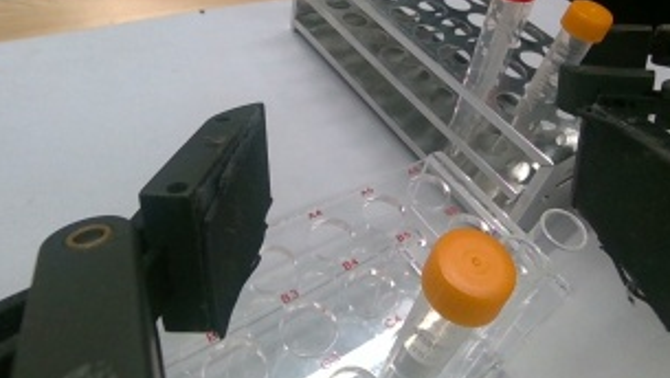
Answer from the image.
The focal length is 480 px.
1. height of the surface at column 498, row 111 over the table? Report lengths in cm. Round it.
7
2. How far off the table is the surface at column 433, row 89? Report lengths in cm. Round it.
5
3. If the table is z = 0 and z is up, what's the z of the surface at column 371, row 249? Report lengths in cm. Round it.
7
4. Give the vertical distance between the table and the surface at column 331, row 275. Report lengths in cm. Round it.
7
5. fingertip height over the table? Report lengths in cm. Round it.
14
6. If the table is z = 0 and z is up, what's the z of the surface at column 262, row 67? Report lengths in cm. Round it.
0
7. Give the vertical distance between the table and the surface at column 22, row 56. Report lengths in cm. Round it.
0
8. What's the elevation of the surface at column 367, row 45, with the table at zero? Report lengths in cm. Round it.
4
